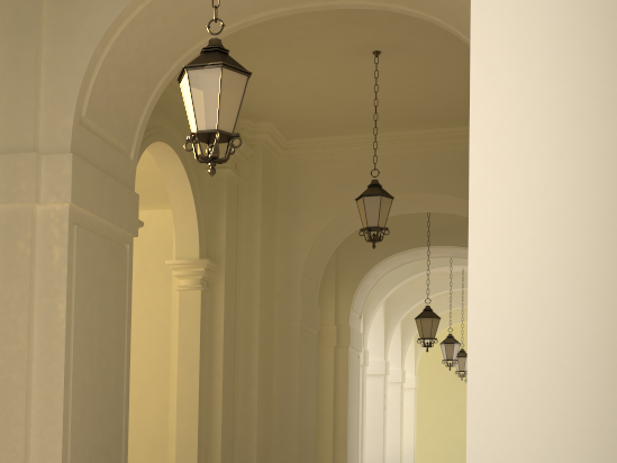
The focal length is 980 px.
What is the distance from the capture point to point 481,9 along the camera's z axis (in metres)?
3.13

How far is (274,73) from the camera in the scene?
13988 mm

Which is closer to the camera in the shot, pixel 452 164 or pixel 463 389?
pixel 452 164

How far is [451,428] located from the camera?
4153cm

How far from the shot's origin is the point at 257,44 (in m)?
13.0

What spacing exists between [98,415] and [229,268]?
678 centimetres

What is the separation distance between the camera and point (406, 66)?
1380 cm

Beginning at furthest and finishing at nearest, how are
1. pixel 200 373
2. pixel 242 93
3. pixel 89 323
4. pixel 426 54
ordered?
pixel 200 373 > pixel 426 54 > pixel 89 323 > pixel 242 93

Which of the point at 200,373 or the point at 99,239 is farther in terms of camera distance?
the point at 200,373

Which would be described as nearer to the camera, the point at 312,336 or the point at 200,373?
the point at 200,373

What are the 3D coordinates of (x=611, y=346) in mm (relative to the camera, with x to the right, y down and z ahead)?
(853, 329, 2843)

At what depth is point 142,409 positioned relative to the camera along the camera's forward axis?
70.5ft

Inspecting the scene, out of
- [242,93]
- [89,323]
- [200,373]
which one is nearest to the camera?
[242,93]

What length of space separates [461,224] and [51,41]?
13.3 metres

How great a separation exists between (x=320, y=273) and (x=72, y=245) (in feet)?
32.2

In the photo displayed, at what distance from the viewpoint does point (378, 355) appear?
2965 cm

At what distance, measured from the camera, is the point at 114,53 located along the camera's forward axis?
29.0 feet

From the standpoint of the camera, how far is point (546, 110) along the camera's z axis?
302 centimetres

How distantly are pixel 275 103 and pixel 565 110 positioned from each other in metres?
12.3

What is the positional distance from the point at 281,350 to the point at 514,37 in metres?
13.6

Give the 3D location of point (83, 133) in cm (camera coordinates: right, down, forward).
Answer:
(-196, -85, 869)

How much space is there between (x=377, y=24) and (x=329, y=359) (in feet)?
31.8

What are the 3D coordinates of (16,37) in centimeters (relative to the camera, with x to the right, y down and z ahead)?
(-252, -166, 867)
